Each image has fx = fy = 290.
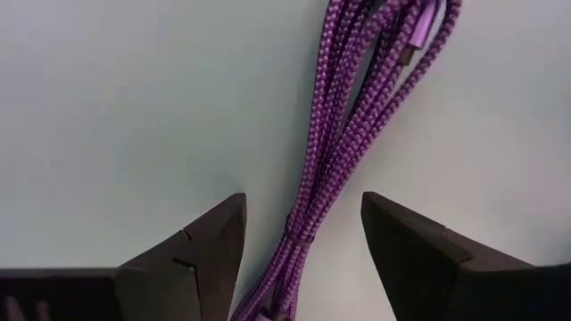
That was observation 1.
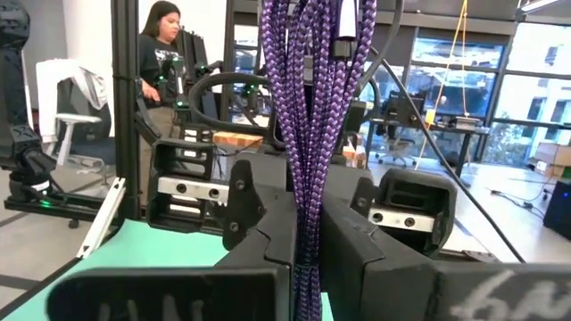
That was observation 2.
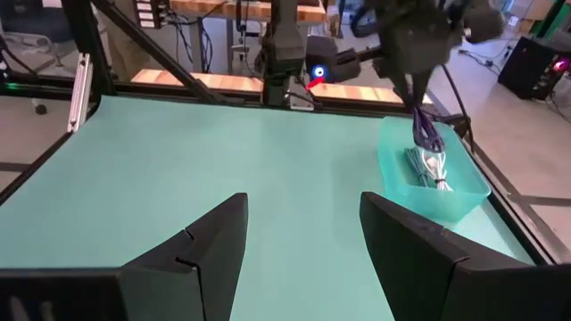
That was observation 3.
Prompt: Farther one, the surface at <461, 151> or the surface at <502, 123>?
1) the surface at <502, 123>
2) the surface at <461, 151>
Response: 1

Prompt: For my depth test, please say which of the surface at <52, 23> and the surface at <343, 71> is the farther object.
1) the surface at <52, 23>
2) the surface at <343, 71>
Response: 1

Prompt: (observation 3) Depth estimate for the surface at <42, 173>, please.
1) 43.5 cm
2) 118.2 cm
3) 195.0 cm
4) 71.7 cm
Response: 1

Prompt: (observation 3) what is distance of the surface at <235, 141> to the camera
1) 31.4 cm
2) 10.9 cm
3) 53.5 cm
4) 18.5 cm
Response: 3

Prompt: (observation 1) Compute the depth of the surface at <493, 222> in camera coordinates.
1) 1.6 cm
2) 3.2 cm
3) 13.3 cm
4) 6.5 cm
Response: 3

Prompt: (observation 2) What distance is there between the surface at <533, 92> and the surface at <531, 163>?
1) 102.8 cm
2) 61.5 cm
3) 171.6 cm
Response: 1

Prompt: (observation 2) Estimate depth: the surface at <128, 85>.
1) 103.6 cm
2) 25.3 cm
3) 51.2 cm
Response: 3

